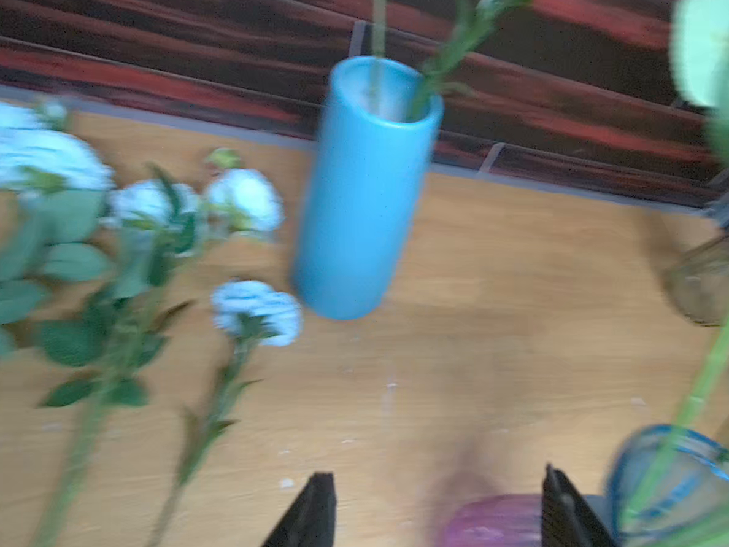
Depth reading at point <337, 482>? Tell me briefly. The depth of point <337, 482> is 338mm.
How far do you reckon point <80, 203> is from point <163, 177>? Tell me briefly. Straight-line distance, point <80, 203> to point <163, 177>: 78mm.
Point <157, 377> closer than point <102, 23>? Yes.
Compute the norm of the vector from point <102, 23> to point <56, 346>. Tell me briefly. A string stretched from point <102, 23> to point <56, 346> would measure 287mm.
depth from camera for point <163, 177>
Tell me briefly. Point <163, 177> lies at roughly 346mm from the camera.
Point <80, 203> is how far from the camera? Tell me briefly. From where the picture was taken, point <80, 203> is about 371mm away.
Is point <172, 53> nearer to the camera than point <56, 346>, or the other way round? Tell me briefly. Looking at point <56, 346> and point <172, 53>, the camera sits closer to point <56, 346>.
